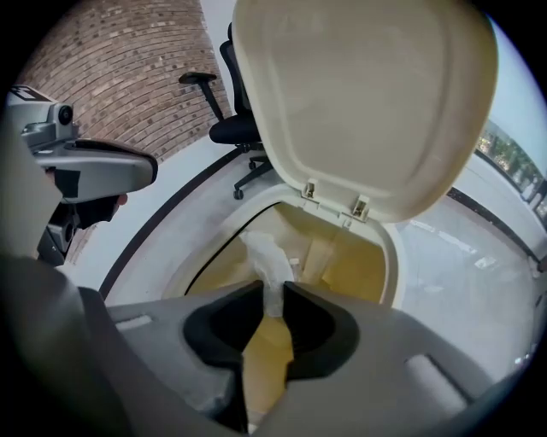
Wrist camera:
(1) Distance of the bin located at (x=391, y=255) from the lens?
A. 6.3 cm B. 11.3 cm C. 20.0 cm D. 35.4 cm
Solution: B
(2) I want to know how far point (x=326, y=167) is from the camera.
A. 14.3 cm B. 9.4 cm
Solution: A
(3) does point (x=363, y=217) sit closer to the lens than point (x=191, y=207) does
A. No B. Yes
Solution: B
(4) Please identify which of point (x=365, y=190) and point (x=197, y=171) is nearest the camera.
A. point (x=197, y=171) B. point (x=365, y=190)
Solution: B
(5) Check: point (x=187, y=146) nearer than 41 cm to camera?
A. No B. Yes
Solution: A
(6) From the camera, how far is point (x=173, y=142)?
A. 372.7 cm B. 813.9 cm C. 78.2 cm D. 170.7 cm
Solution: C
